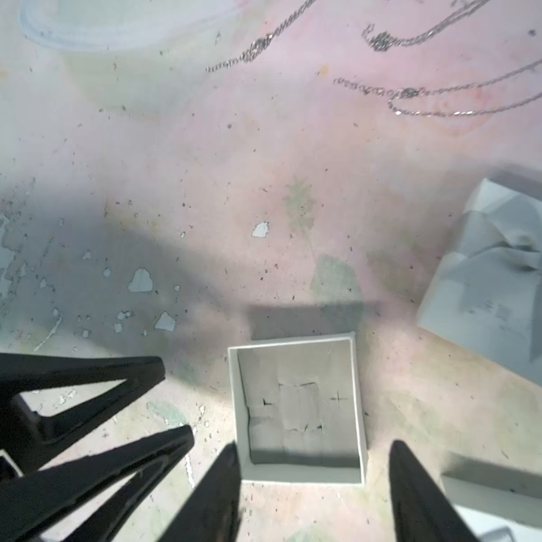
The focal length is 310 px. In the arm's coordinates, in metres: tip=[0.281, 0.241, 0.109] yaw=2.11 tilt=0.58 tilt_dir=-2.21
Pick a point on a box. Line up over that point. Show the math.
Box: pixel (296, 392)
Spot straight below the gripper: (347, 379)
Error right in the image ≈ -0.033 m
Error up in the image ≈ -0.010 m
Image right, in the arm's axes = (cos(yaw), sin(yaw)) = (cos(2.11), sin(2.11)) = (-0.513, 0.858)
Image up, in the arm's axes = (-sin(yaw), cos(yaw)) = (-0.858, -0.513)
Move = error right × image right + error up × image up = -0.033 × (-0.513, 0.858) + (-0.010) × (-0.858, -0.513) = (0.026, -0.023) m
Goal = tip + move = (0.281, 0.241) + (0.026, -0.023) = (0.307, 0.218) m
Distance to move = √(0.026² + (-0.023)²) = 0.035 m
Lined up already (within 0.02 m)? 0.035 ≥ 0.02, so no
